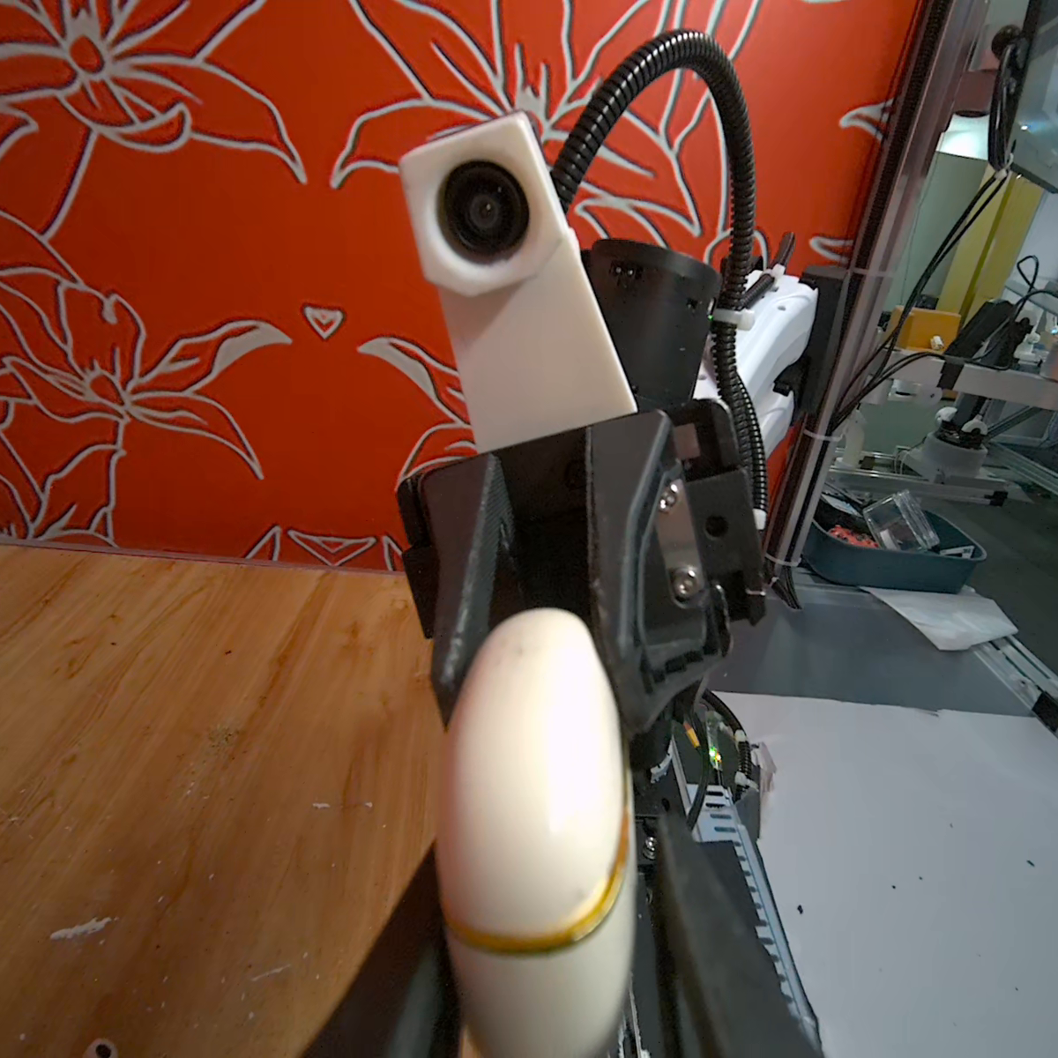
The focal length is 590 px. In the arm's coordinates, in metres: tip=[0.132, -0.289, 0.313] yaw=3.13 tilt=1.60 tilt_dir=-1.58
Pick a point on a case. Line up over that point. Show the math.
Case: pixel (535, 780)
Where the gripper would land: (555, 847)
Error right in the image ≈ -0.005 m
Error up in the image ≈ -0.012 m (measured parallel to the ground, though from here the point appears above the landing spot)
Image right, in the arm's axes = (cos(yaw), sin(yaw)) = (cos(3.13), sin(3.13)) = (-1.000, 0.012)
Image up, in the arm's axes = (-sin(yaw), cos(yaw)) = (-0.012, -1.000)
Move = error right × image right + error up × image up = -0.005 × (-1.000, 0.012) + (-0.012) × (-0.012, -1.000) = (0.005, 0.012) m
New position = tip + move = (0.132, -0.289) + (0.005, 0.012) = (0.137, -0.277) m
Length of the move = √(0.005² + 0.012²) = 0.013 m
Lined up to begin with (within 0.02 m)? 0.013 < 0.02, so yes
